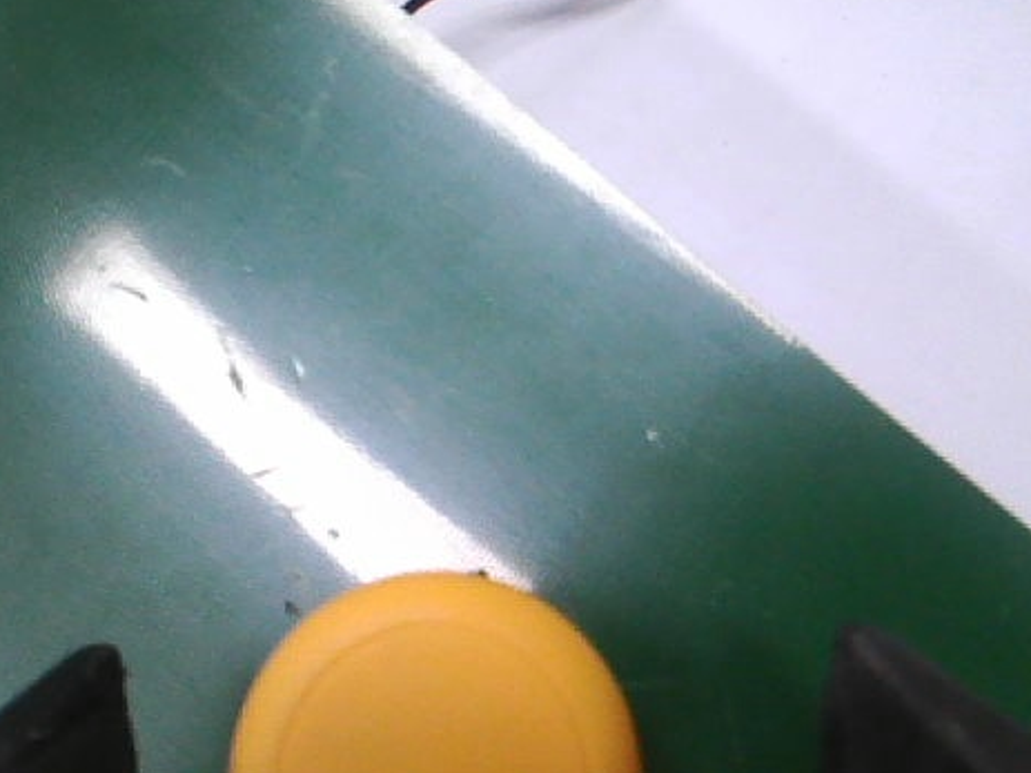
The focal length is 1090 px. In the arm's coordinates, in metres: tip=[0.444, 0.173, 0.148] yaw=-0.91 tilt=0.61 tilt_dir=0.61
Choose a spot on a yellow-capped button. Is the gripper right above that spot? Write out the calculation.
Yellow-capped button: at (437, 769)
Spot straight below the gripper: (498, 723)
Gap right in the picture ≈ -0.006 m
Gap up in the picture ≈ -0.005 m
Picture right, in the arm's axes = (cos(yaw), sin(yaw)) = (cos(-0.91), sin(-0.91)) = (0.614, -0.790)
Picture up, in the arm's axes = (-sin(yaw), cos(yaw)) = (0.790, 0.614)
Move = gap right × picture right + gap up × picture up = -0.006 × (0.614, -0.790) + (-0.005) × (0.790, 0.614) = (-0.008, 0.002) m
Goal = tip + move = (0.444, 0.173) + (-0.008, 0.002) = (0.436, 0.175) m
Length of the move = √((-0.008)² + 0.002²) = 0.008 m
Lined up (within 0.02 m)? 0.008 < 0.02, so yes
